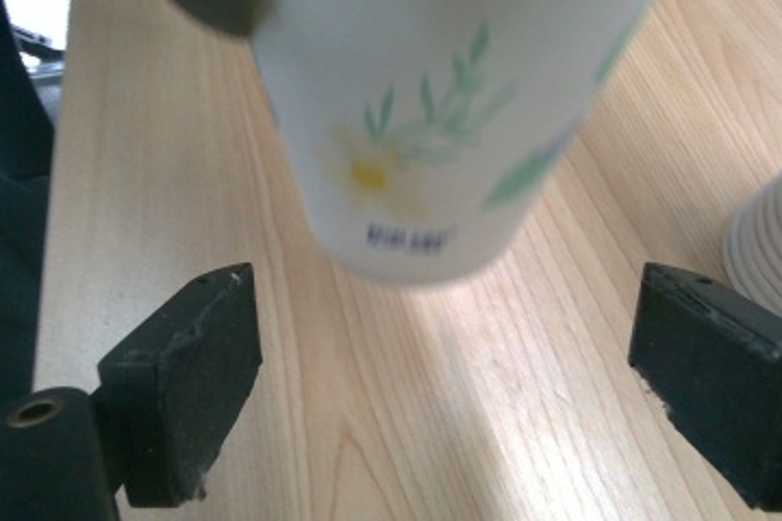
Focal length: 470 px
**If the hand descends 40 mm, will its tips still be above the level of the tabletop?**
yes

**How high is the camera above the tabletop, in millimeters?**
The camera is at 164 mm.

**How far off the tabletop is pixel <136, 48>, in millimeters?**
It's 0 mm up.

